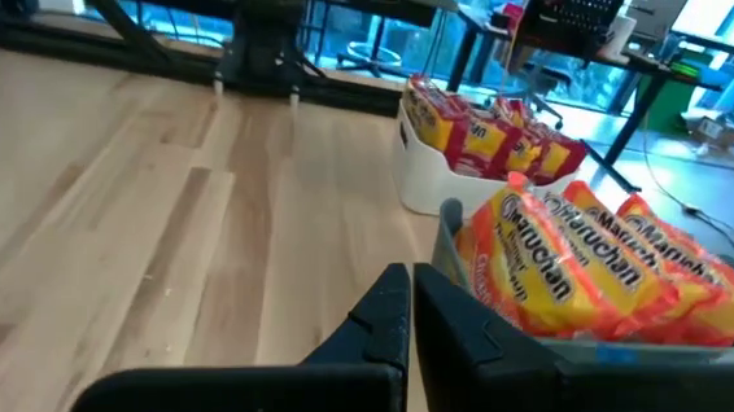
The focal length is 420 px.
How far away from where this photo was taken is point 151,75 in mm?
595

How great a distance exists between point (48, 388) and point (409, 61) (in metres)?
3.471

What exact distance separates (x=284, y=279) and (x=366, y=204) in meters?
0.148

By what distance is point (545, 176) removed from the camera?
450 millimetres

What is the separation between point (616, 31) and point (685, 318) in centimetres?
247.3

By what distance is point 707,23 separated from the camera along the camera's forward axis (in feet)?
12.127

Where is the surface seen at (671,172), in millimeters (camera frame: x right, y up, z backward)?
(2390, 260, -3224)

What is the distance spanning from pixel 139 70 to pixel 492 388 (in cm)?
66.7

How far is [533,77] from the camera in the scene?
332.3cm

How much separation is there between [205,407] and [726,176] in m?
4.585

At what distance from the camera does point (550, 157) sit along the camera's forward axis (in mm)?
443

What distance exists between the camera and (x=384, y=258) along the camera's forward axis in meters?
0.389

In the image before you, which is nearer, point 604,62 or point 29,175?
point 29,175

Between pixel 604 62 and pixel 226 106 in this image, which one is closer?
pixel 226 106

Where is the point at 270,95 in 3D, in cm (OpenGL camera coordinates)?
(-14.4, 16.5, -62.9)

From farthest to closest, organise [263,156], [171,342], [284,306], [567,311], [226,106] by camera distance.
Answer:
[226,106], [263,156], [284,306], [171,342], [567,311]

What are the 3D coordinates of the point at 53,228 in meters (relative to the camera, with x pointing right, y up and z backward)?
(-0.244, -0.018, -0.328)

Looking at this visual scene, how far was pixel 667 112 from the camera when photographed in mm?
4019

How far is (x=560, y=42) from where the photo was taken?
2.156m

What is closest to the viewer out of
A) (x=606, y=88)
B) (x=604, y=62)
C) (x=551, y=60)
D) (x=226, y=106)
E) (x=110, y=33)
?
(x=226, y=106)

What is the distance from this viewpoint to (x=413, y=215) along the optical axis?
1.504 feet

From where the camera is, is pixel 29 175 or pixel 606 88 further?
pixel 606 88

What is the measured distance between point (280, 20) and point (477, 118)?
31.0cm
